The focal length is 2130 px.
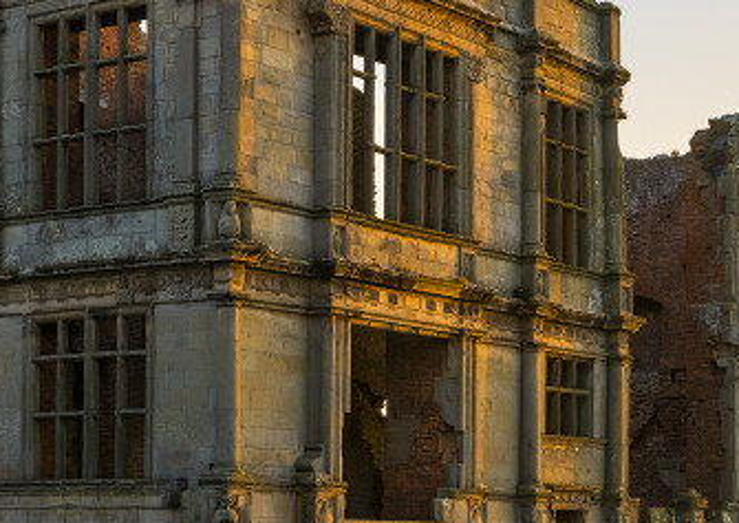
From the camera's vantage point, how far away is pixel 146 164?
27410 millimetres

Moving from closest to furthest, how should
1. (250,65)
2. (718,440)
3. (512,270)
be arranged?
(250,65)
(512,270)
(718,440)

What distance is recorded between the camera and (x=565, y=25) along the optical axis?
113 ft

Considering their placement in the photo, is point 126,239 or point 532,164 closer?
point 126,239

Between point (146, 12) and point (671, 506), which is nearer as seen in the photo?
point (146, 12)

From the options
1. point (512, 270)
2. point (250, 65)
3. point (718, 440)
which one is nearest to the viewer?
point (250, 65)

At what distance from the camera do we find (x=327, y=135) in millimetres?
27761

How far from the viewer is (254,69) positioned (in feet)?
87.9

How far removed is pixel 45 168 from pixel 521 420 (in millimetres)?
8455

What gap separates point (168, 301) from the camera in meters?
26.7

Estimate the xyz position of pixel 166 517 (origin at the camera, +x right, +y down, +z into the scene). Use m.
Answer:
(-2.48, 3.12, 26.30)

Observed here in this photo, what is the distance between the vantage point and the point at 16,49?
28473 millimetres

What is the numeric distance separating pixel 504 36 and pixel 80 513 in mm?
10338

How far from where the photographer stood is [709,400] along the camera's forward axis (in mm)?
39367

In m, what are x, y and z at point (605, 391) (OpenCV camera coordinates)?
(3.82, 2.10, 34.82)

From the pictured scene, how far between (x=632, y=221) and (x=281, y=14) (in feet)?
49.8

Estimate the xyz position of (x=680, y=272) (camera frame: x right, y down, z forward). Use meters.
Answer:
(5.83, 0.20, 40.16)

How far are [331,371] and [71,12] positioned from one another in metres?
5.83

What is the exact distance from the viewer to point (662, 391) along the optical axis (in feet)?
131

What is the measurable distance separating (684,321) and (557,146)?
6999mm

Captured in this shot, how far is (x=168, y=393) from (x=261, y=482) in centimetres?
158

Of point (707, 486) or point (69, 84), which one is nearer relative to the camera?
point (69, 84)

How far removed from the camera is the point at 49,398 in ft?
91.9
